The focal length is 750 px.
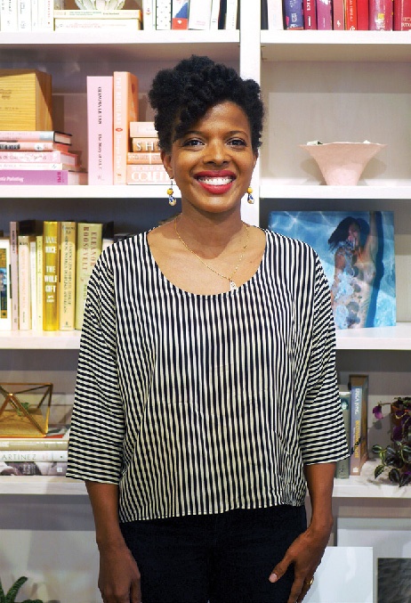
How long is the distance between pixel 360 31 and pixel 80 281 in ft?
2.96

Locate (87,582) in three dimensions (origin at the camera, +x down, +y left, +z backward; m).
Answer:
(0.81, 0.34, -2.18)

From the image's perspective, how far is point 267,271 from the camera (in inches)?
52.3

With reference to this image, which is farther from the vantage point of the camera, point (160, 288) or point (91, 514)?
point (91, 514)

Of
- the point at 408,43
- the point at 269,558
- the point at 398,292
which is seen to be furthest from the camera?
the point at 398,292

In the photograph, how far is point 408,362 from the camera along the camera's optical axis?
2.10 meters

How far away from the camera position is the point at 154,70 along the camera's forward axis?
2012mm

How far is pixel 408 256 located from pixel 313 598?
0.93 meters

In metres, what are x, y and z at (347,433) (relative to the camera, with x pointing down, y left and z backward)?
(0.34, -0.36, -1.92)

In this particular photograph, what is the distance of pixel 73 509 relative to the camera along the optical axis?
2.18 meters

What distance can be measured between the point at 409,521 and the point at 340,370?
476 millimetres

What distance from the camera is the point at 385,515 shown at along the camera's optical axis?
215 cm

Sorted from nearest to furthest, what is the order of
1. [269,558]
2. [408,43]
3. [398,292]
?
[269,558], [408,43], [398,292]

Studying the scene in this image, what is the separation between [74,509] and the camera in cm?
218

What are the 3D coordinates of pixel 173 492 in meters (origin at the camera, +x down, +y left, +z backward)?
(0.32, 0.05, -1.26)

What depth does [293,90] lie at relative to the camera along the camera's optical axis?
2.04 metres

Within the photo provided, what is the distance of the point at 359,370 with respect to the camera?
2.10 metres

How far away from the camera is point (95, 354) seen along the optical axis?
4.28 feet

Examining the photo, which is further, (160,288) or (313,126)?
(313,126)

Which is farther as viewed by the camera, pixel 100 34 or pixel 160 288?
pixel 100 34

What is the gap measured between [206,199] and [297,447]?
0.47 metres

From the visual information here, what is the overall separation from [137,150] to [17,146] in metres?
0.29

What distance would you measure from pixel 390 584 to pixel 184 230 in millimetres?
1315
